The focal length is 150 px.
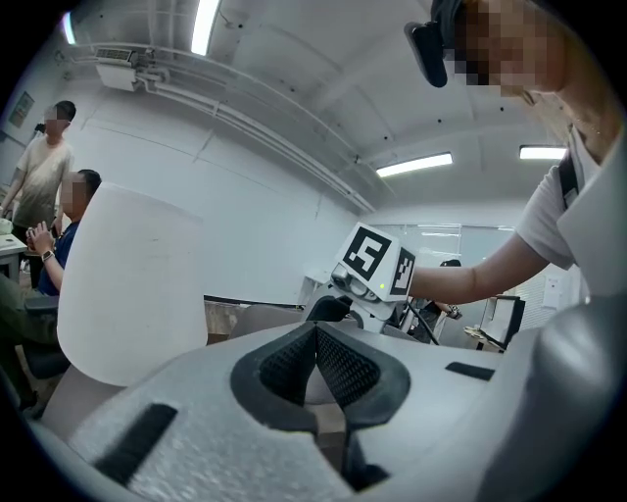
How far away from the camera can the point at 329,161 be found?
9.364ft

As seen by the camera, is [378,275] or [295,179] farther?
[295,179]

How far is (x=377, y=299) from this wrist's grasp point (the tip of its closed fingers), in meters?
0.095

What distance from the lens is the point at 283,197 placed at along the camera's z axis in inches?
103.85

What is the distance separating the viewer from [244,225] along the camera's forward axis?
7.513 feet

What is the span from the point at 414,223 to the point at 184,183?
4165 millimetres

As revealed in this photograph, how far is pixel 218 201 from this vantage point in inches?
79.51

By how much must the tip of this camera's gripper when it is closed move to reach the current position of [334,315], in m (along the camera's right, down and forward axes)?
(0.031, 0.064, 0.139)

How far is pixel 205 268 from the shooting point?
1996mm

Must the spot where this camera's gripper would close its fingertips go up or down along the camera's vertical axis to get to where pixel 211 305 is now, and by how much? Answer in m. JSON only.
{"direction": "down", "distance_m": 0.804}

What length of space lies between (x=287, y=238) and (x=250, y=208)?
867mm

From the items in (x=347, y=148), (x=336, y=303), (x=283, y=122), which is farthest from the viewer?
(x=347, y=148)

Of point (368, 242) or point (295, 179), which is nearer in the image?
point (368, 242)

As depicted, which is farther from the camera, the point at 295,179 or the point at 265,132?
the point at 295,179

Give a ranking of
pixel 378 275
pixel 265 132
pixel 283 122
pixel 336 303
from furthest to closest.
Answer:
1. pixel 283 122
2. pixel 265 132
3. pixel 336 303
4. pixel 378 275

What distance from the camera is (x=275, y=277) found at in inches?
106.18

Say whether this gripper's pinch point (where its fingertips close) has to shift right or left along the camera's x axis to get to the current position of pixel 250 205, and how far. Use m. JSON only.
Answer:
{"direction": "left", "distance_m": 1.052}

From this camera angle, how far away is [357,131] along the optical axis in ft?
7.891

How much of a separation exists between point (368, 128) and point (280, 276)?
3320 mm

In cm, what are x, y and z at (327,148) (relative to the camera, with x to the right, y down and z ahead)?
(31.7, -212.4, 273.7)

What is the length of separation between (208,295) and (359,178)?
3.991 meters

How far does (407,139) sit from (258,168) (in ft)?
8.915

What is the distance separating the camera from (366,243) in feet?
0.570

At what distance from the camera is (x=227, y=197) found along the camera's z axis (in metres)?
2.089

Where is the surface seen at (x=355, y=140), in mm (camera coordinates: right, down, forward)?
(902, -2316, 2655)

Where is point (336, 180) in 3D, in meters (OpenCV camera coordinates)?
(0.453, -1.306, 2.634)

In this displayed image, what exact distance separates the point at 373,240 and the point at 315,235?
9.702 feet
